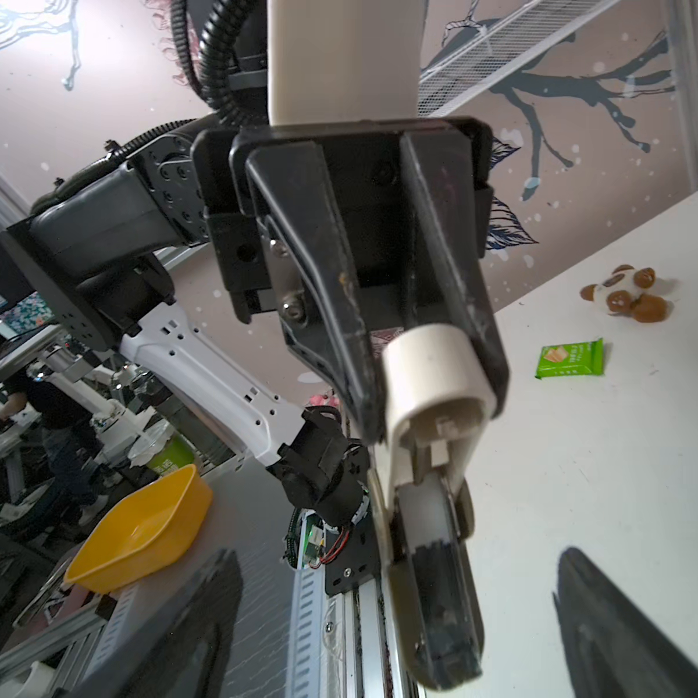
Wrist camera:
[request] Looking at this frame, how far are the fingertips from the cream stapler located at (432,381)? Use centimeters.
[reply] 5.0 cm
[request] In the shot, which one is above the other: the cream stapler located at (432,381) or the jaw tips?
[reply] the cream stapler located at (432,381)
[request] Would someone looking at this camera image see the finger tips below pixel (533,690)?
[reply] no
